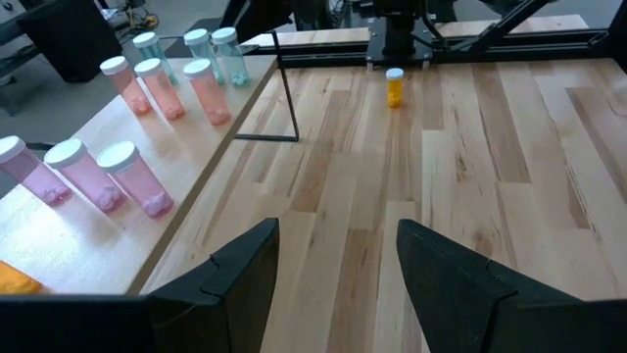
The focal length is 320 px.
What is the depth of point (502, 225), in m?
0.36
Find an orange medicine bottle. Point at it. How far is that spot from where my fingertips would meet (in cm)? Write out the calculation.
Where the fingertips would meet: pixel (344, 234), depth ≈ 11.0 cm
Orange medicine bottle: pixel (395, 73), depth ≈ 50.7 cm
Ahead = object depth - fingertip depth = 50.7 - 11.0 = 39.7 cm
Right of the fingertips ≈ 11.8 cm
Down from the fingertips ≈ -18.8 cm
Distance = √(ahead² + right² + down²) = √(39.7² + 11.8² + (-18.8)²) = 45.5 cm
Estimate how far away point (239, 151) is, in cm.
52.4
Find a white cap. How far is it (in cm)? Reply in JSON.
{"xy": [119, 156], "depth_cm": 21.0}
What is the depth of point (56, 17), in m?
2.59
